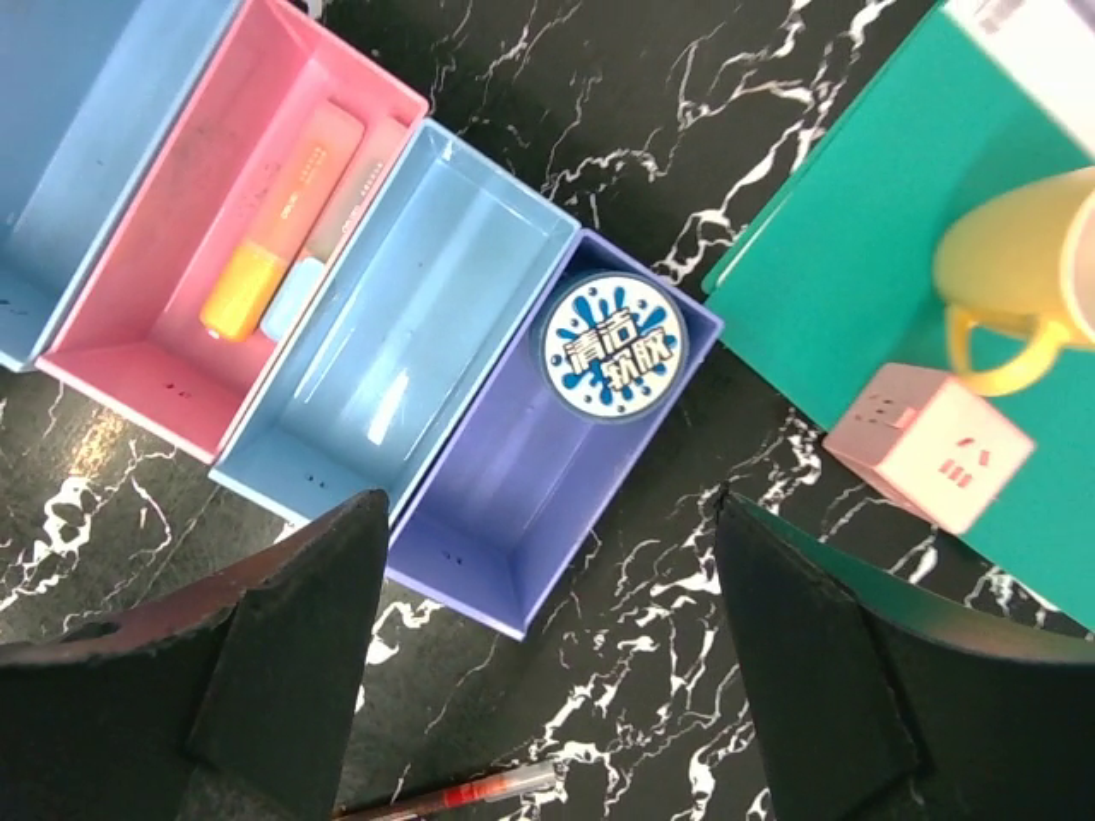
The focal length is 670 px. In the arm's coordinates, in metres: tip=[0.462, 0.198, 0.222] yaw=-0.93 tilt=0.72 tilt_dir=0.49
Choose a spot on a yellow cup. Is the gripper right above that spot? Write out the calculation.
Yellow cup: pixel (1018, 274)
Spot straight below the gripper: (501, 393)
Error right in the image ≈ 0.223 m
Error up in the image ≈ 0.056 m
Image right, in the arm's axes = (cos(yaw), sin(yaw)) = (cos(-0.93), sin(-0.93)) = (0.598, -0.802)
Image up, in the arm's axes = (-sin(yaw), cos(yaw)) = (0.802, 0.598)
Move = error right * image right + error up * image up = 0.223 * (0.598, -0.802) + 0.056 * (0.802, 0.598) = (0.178, -0.145) m
Target = tip + move = (0.462, 0.198) + (0.178, -0.145) = (0.640, 0.053) m
Length of the move = sqrt(0.178^2 + (-0.145)^2) = 0.230 m
Lined up (within 0.02 m)? 0.230 >= 0.02, so no
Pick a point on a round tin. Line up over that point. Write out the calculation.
Round tin: pixel (608, 348)
Spot straight below the gripper: (501, 393)
Error right in the image ≈ 0.041 m
Error up in the image ≈ 0.027 m
Image right, in the arm's axes = (cos(yaw), sin(yaw)) = (cos(-0.93), sin(-0.93)) = (0.598, -0.802)
Image up, in the arm's axes = (-sin(yaw), cos(yaw)) = (0.802, 0.598)
Move = error right * image right + error up * image up = 0.041 * (0.598, -0.802) + 0.027 * (0.802, 0.598) = (0.046, -0.017) m
Target = tip + move = (0.462, 0.198) + (0.046, -0.017) = (0.508, 0.181) m
Length of the move = sqrt(0.046^2 + (-0.017)^2) = 0.049 m
Lined up before the move (within 0.02 m)? 0.049 >= 0.02, so no
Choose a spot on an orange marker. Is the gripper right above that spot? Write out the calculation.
Orange marker: pixel (274, 223)
Spot straight below the gripper: (501, 393)
Error right in the image ≈ -0.104 m
Error up in the image ≈ 0.084 m
Image right, in the arm's axes = (cos(yaw), sin(yaw)) = (cos(-0.93), sin(-0.93)) = (0.598, -0.802)
Image up, in the arm's axes = (-sin(yaw), cos(yaw)) = (0.802, 0.598)
Move = error right * image right + error up * image up = -0.104 * (0.598, -0.802) + 0.084 * (0.802, 0.598) = (0.005, 0.134) m
Target = tip + move = (0.462, 0.198) + (0.005, 0.134) = (0.467, 0.332) m
Length of the move = sqrt(0.005^2 + 0.134^2) = 0.134 m
Lined up (within 0.02 m)? 0.134 >= 0.02, so no
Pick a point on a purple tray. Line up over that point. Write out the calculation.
Purple tray: pixel (514, 513)
Spot straight below the gripper: (501, 393)
Error right in the image ≈ 0.005 m
Error up in the image ≈ -0.067 m
Image right, in the arm's axes = (cos(yaw), sin(yaw)) = (cos(-0.93), sin(-0.93)) = (0.598, -0.802)
Image up, in the arm's axes = (-sin(yaw), cos(yaw)) = (0.802, 0.598)
Move = error right * image right + error up * image up = 0.005 * (0.598, -0.802) + (-0.067) * (0.802, 0.598) = (-0.051, -0.044) m
Target = tip + move = (0.462, 0.198) + (-0.051, -0.044) = (0.411, 0.154) m
Length of the move = sqrt((-0.051)^2 + (-0.044)^2) = 0.067 m
Lined up before the move (within 0.02 m)? 0.067 >= 0.02, so no
